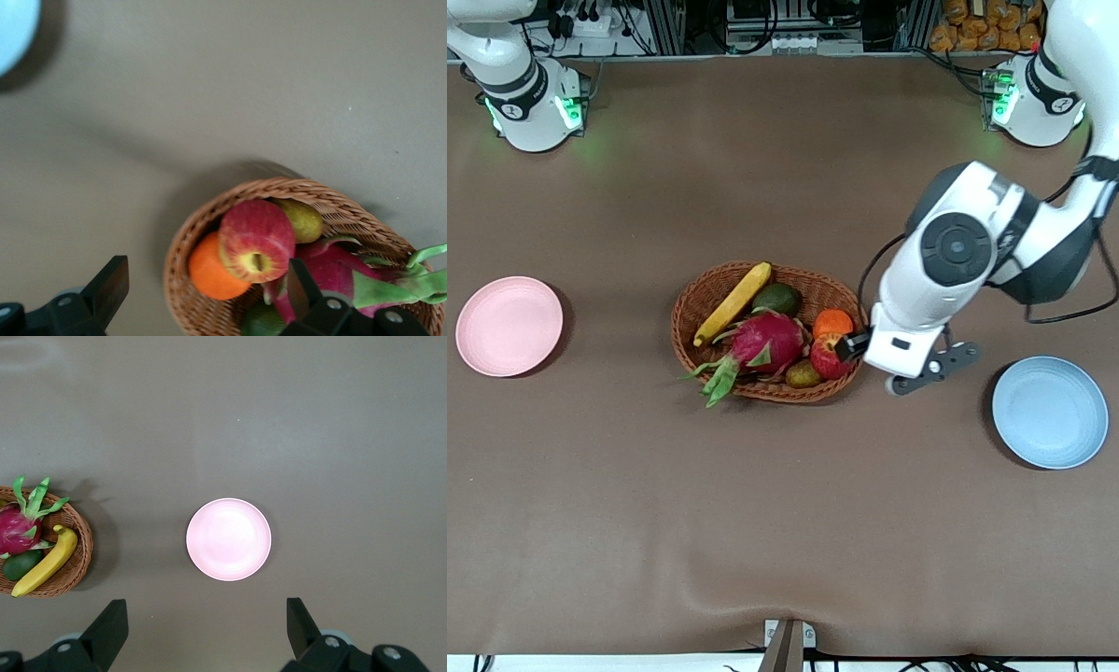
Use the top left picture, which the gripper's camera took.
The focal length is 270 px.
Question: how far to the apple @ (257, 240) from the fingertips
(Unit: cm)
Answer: About 7.0 cm from the apple @ (257, 240).

